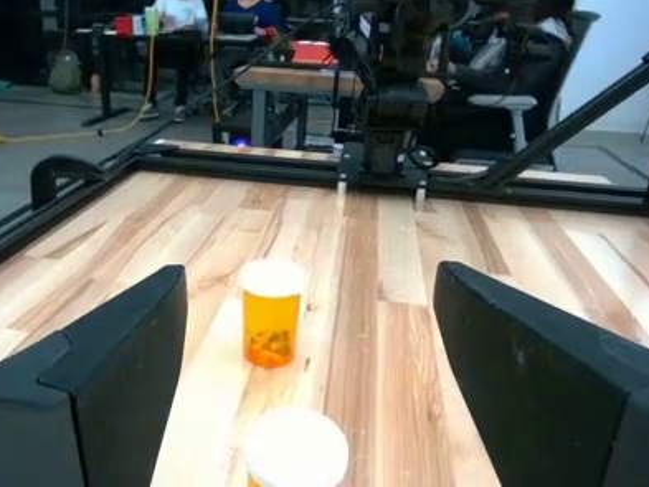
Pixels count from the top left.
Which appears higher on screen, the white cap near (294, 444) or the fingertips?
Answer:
The fingertips.
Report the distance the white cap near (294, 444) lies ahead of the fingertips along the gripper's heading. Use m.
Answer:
0.08 metres.
